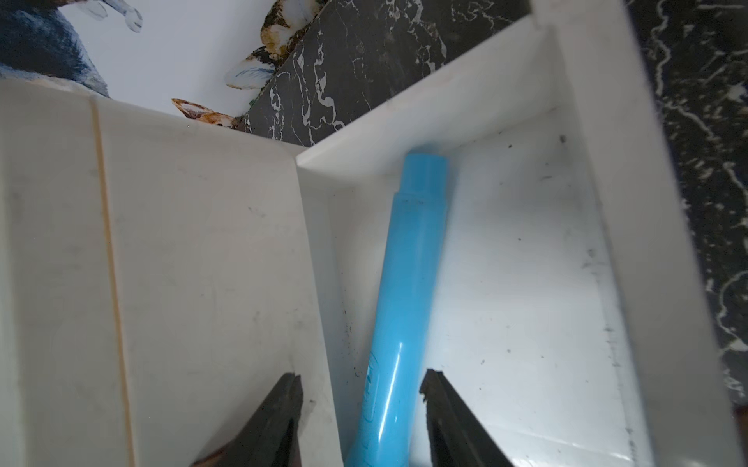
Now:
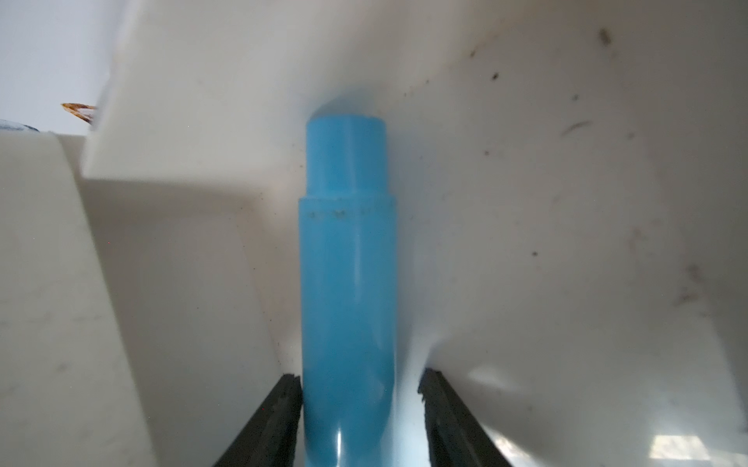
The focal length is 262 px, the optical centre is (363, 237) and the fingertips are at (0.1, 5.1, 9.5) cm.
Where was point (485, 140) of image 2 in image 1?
[499, 177]
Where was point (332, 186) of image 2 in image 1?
[415, 188]
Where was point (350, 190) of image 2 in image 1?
[424, 192]
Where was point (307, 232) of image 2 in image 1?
[397, 212]
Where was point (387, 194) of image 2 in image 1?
[442, 198]
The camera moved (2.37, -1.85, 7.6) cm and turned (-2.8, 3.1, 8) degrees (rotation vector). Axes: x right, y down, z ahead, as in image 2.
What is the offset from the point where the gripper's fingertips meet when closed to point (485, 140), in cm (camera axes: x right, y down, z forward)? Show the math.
In image 1: (499, 177)
Lens distortion: small, but non-square pixels can throw off triangulation
Depth by eye ≈ 7.7 cm
Right of the camera ≈ 3.6 cm
Down from the camera ≈ -2.6 cm
From the fingertips = (right, down, depth) − fingertips = (3.6, -2.6, 7.7) − (0.1, 5.1, 9.5) = (3.5, -7.7, -1.8) cm
Between the fingers? no
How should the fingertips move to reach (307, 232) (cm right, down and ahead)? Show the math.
In image 1: (397, 212)
Lens distortion: small
Without the rotation = (397, 212) rotated by (2.8, -3.1, -8) degrees = (378, 196)
Parallax in x = 378 − 307 = 71 px
Pixels from centre = 378 − 363 = 15 px
Depth = (focal length × move right − pixels from centre × move ahead) / parallax = (262 × 2.37 − 15 × 7.6) / 71 = (620.94 − 114) / 71 = 506.94 / 71 = 7.1 cm
Right of the camera = (x − centre x) × depth / focal length = (307 − 363) × 7.1 / 262 = -1.5 cm
Down from the camera = (y − centre y) × depth / focal length = (232 − 237) × 7.1 / 262 = -0.1 cm
From the fingertips = (right, down, depth) − fingertips = (-1.5, -0.1, 7.1) − (0.1, 5.1, 9.5) = (-1.6, -5.2, -2.4) cm
Between the fingers? no
